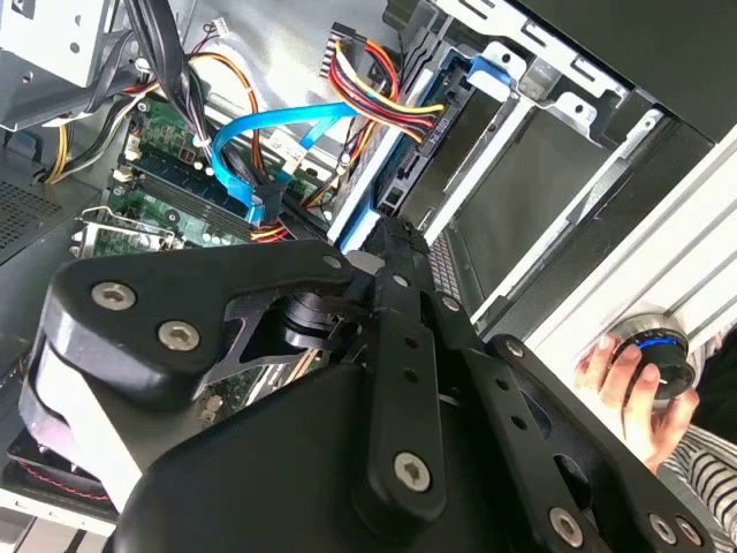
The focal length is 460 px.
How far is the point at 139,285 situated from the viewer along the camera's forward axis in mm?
76

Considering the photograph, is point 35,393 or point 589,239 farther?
point 589,239

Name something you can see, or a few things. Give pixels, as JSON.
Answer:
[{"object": "blue cable", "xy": [235, 186]}]

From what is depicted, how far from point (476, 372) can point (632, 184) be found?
5.07 inches

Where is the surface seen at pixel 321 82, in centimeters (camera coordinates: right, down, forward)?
(-3.2, -13.7, 32.4)

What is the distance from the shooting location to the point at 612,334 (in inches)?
16.97

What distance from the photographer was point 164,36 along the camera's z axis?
0.655 ft

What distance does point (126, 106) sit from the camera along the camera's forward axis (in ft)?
1.03

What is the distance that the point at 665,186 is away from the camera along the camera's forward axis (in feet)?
0.58

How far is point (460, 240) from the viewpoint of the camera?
34.1 cm

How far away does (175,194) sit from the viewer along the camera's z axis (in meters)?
0.34

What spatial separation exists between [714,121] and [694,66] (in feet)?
0.07

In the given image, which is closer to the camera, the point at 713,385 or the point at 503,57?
the point at 503,57

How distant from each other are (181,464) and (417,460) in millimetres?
32

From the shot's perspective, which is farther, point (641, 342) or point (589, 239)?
point (641, 342)

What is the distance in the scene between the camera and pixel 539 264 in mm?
202

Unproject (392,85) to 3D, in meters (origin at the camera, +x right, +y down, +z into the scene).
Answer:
(0.013, -0.098, 0.238)

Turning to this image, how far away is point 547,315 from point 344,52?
14.7 cm
